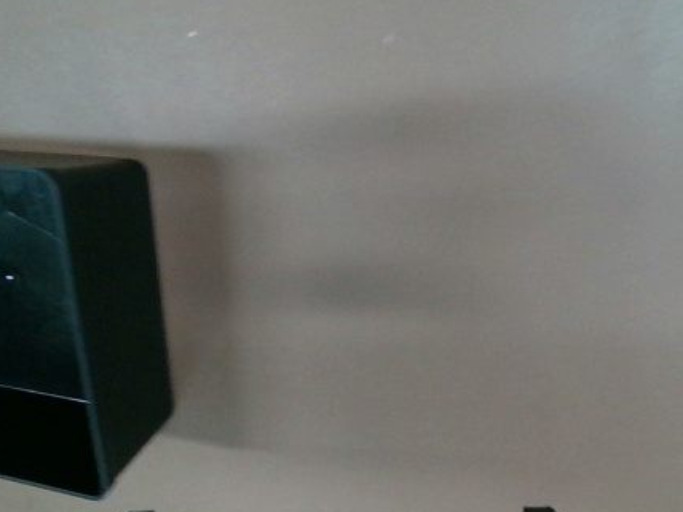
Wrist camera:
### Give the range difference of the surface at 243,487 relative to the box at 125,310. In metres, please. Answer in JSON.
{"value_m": 0.092}

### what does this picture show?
it shows a black box-like object with a shiny front, partly cut off at the left, against a plain beige-grey surface.

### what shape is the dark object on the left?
it's a rectangular block with rounded corners.

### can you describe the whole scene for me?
a dark, boxy object with a glossy front sticks in from the left side of the frame, against a plain beige-grey surface. soft shadows spread across the surface to its right. tiny bits of something black just peek in at the bottom edge.

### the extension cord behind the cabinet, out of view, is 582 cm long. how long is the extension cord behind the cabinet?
it's 582 cm long.

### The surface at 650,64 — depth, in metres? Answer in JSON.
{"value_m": 0.346}

